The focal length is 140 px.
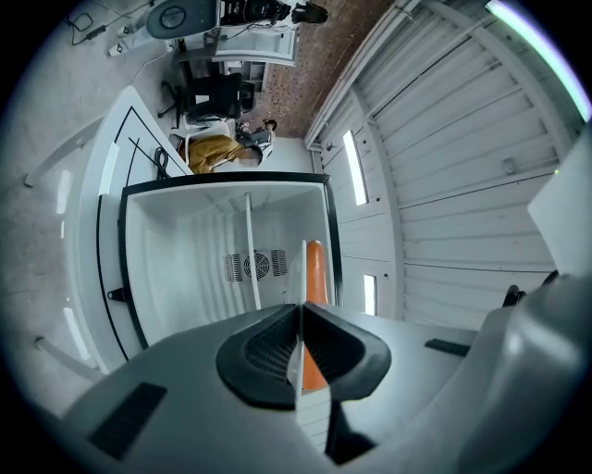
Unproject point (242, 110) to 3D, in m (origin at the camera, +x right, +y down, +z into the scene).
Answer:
(-0.611, -1.386, 1.177)

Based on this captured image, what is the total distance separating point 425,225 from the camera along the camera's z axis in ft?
4.258

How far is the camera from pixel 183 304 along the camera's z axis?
32.8 centimetres

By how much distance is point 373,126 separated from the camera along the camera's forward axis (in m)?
1.635

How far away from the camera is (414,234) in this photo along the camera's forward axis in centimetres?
145.1

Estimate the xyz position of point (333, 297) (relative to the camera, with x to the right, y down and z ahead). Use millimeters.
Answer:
(74, 130, 274)

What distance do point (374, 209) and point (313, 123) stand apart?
253.7 cm

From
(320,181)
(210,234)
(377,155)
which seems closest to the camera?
(320,181)

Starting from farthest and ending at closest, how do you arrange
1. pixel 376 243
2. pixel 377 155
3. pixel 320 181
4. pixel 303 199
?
pixel 376 243, pixel 377 155, pixel 303 199, pixel 320 181

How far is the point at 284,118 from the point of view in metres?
2.691

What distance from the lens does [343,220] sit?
2931 mm

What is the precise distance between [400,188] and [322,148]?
8.525ft

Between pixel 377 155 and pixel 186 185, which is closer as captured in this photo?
pixel 186 185

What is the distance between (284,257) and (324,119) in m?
3.239

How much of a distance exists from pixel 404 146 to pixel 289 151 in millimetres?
2814

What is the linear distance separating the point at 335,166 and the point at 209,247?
10.732 feet

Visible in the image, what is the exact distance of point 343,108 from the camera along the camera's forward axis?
2.213m

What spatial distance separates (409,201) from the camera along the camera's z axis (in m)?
1.473

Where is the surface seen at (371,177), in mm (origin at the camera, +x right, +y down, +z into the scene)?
(1191, -950, 2021)

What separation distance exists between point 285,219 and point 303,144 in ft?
12.945

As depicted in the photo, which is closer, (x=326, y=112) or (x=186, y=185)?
(x=186, y=185)

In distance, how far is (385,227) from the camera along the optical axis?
189.3cm

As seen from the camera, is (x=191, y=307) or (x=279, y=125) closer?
(x=191, y=307)
